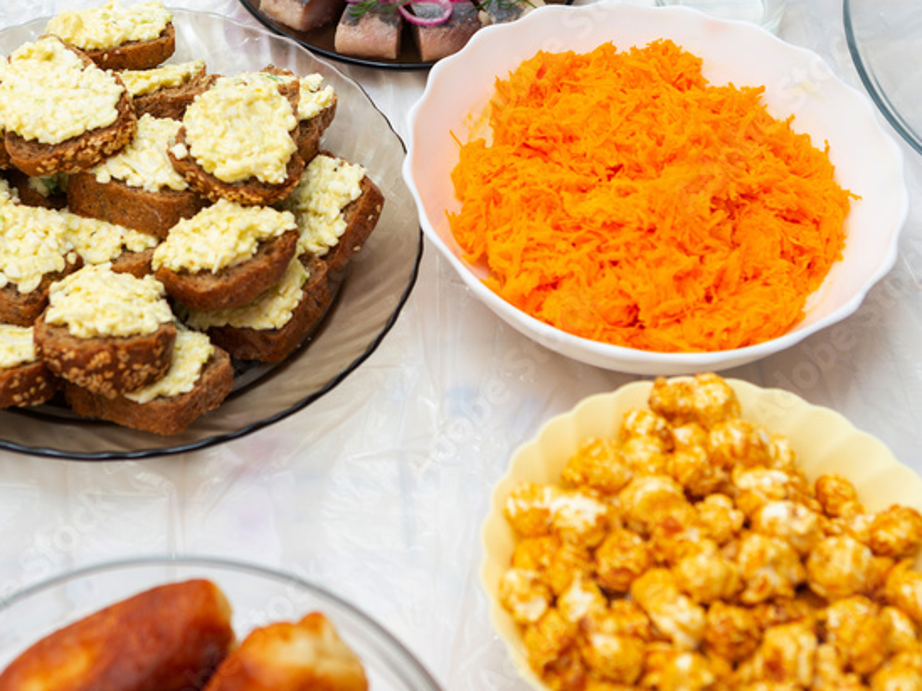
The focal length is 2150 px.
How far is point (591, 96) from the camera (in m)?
0.850
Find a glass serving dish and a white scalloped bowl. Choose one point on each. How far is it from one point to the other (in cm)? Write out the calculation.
Glass serving dish: at (49, 427), depth ≈ 75.8 cm
White scalloped bowl: at (722, 68), depth ≈ 88.0 cm
Offset in the image plane ≈ 28.9 cm
Depth offset = 88.0 − 75.8 = 12.2 cm
Straight-line distance = √(offset in the image plane² + depth offset²) = √(28.9² + 12.2²) = 31.4 cm
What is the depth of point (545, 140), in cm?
83.8
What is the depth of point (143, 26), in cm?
85.0
